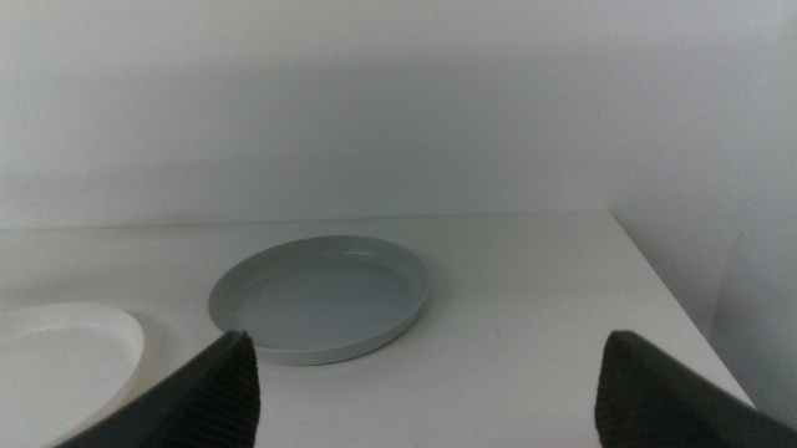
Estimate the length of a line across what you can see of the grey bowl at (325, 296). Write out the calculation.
True size ≈ 18.2 cm
Edges: (211, 316), (428, 285)
Apparent size = √((428 − 211)² + (316 − 285)²) = 219 px
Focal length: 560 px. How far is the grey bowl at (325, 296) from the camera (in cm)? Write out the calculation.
Distance = focal length × true size / apparent size = 560 × 18.2 / 219 = 46.5 cm
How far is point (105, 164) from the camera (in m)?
0.650
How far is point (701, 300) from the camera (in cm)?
69.8
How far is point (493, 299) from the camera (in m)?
0.492
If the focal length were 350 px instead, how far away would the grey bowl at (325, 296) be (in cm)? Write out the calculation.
Distance = focal length × true size / apparent size = 350 × 18.2 / 219 = 29.1 cm
